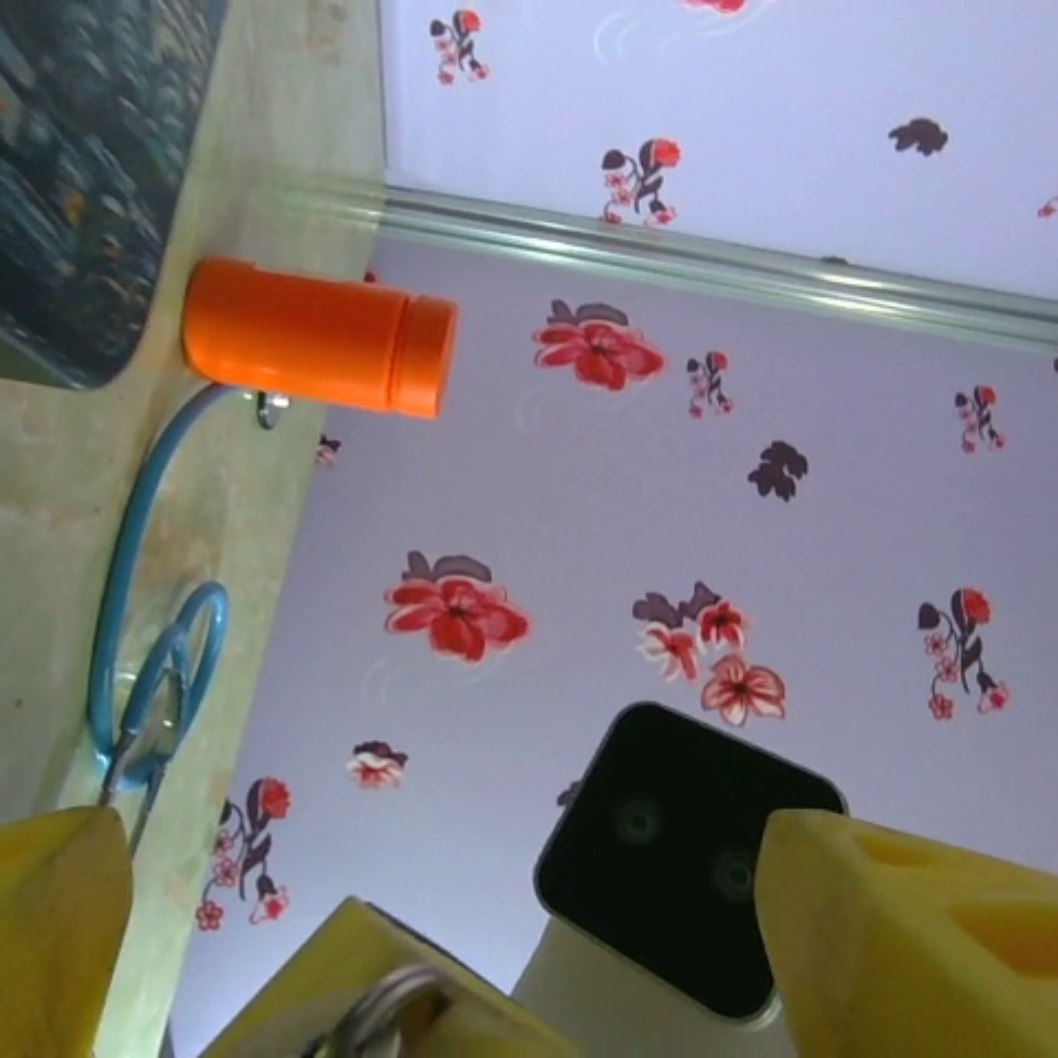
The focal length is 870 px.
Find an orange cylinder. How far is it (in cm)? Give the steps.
Pixel: (366, 347)
Edges: (182, 313), (447, 361)
Size in the image = √((447 - 182)² + (361 - 313)²) = 269 px
True size ≈ 11.1 cm
Depth = focal length · true size / size in the image = 870 · 11.1 / 269 = 35.9 cm
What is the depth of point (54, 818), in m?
0.085
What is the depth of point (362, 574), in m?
0.726
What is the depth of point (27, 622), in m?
0.277
